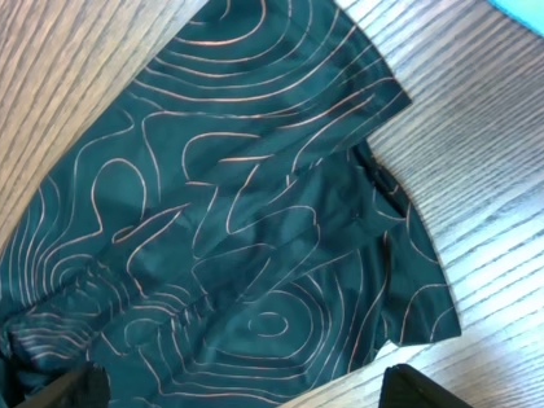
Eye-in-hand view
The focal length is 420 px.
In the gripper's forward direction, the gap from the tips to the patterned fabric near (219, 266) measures 7.2 inches.
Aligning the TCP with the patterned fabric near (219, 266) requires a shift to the left.
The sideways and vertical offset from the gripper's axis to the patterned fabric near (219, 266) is 0.7 inches to the left and 2.8 inches down.
